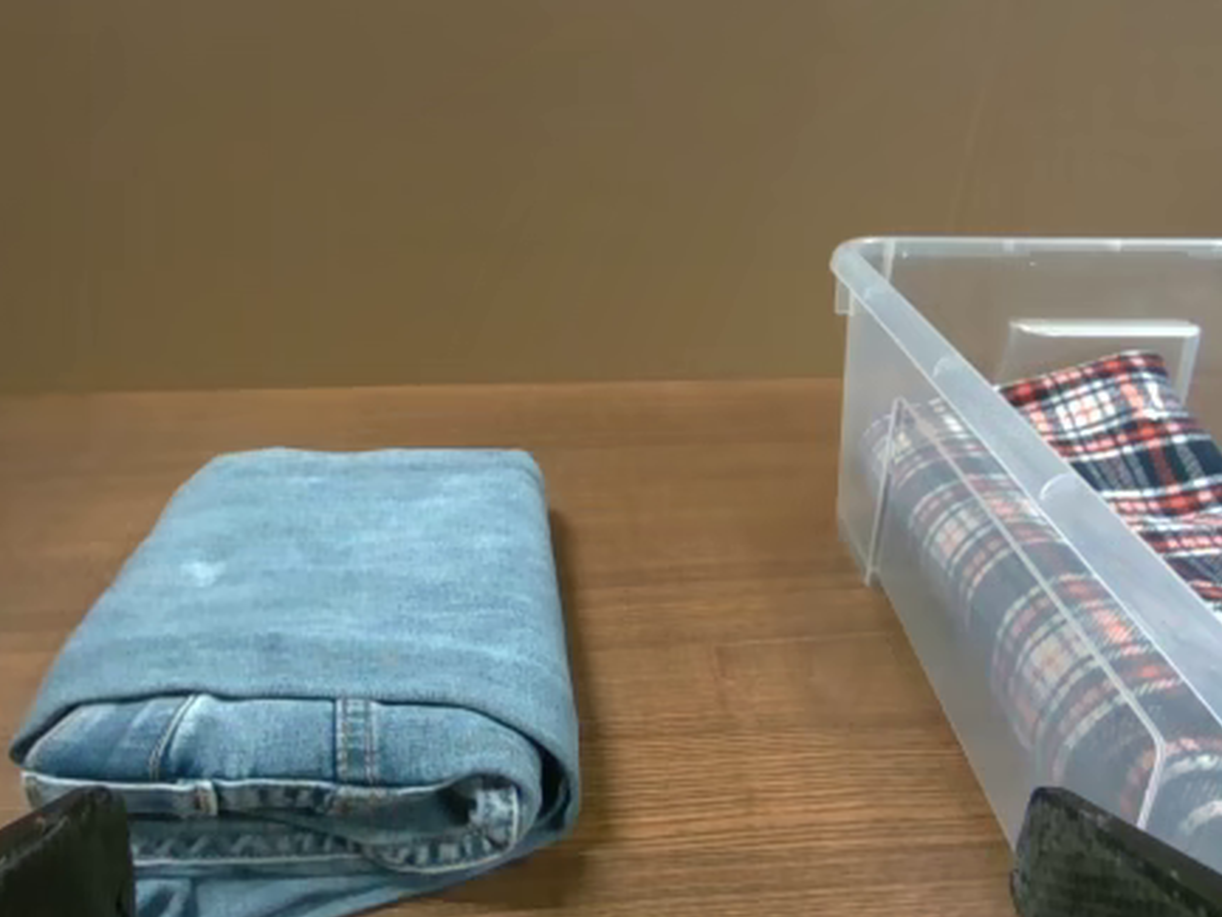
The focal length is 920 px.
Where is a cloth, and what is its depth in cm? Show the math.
Position in the image: (306, 692)
Edges: (21, 764), (557, 606)
Span in the image = √((557 - 21)² + (764 - 606)²) = 559 px
Physical span ≈ 17.7 cm
Depth = focal length × physical span / span in the image = 920 × 17.7 / 559 = 29.1 cm
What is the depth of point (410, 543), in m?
0.371
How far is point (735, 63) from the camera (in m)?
0.523
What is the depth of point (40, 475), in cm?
50.8
